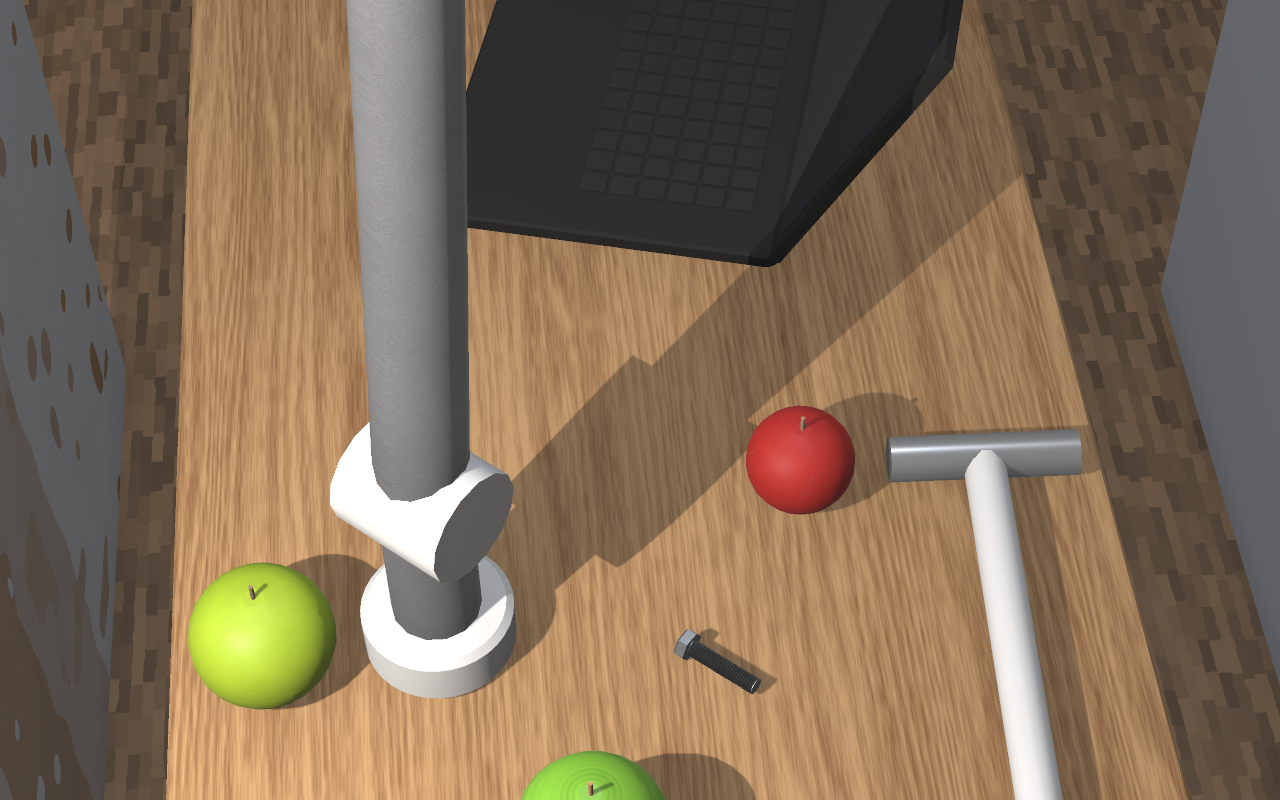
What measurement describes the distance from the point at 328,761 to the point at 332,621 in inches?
2.96

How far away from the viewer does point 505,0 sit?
1671mm

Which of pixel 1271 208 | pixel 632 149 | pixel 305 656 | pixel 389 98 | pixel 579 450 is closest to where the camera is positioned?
pixel 389 98

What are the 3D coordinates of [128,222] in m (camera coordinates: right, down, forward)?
(-0.523, -0.181, 2.490)

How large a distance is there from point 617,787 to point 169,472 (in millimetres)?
1161

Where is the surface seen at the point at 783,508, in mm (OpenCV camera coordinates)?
(82, 62, 1389)

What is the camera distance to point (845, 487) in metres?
1.39

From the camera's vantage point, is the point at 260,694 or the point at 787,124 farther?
the point at 787,124

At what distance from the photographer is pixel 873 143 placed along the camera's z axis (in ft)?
4.68

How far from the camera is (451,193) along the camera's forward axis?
1083mm

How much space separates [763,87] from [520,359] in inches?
10.68

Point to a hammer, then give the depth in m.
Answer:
(1002, 571), 1.354 m

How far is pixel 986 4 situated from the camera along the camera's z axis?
105.44 inches

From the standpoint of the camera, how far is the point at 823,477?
137.2 cm

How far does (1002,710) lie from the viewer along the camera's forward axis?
1.31m

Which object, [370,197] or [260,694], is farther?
[260,694]

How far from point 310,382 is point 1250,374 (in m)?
0.99

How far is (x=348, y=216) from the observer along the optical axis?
156.3 centimetres
